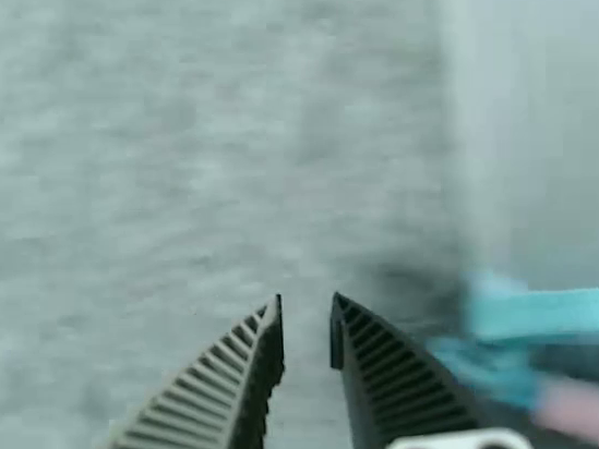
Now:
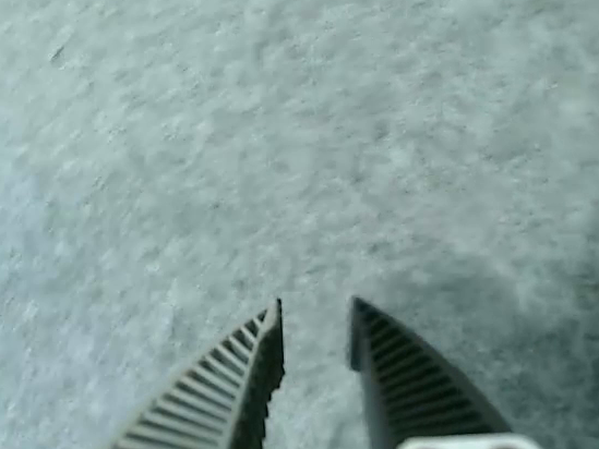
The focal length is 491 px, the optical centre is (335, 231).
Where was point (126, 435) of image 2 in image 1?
on the gripper
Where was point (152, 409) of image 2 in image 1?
on the gripper
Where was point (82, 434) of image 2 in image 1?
out of view
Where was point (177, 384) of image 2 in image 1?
on the gripper
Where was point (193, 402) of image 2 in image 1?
on the gripper
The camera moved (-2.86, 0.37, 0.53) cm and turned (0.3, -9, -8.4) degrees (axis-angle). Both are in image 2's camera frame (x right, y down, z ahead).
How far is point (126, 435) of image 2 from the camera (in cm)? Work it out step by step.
In image 1: it moves with the camera, so can't triangulate
Depth by eye ≈ 8.2 cm
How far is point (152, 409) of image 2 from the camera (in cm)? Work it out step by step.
In image 1: it moves with the camera, so can't triangulate
Depth by eye ≈ 8.8 cm
